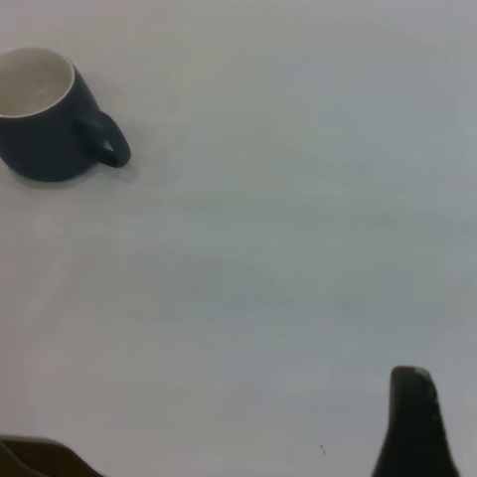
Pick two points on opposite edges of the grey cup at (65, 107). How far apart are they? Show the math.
Real span ≈ 11.1 cm
Endpoints: (65, 58), (65, 180)
Span in pixels = 180 - 58 = 122 px
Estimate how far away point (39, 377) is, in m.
0.473
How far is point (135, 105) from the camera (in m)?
0.604
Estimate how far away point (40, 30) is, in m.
0.652
